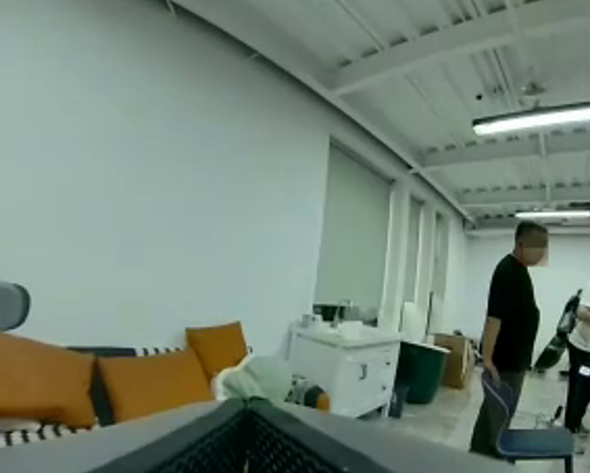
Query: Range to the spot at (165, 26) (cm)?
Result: 165.6
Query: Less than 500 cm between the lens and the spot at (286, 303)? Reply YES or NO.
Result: YES.
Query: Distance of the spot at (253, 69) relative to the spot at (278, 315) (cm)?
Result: 183.9
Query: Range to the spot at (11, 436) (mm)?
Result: 748
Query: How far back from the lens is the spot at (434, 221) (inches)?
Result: 187.6
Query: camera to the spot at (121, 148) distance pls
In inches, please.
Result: 58.4
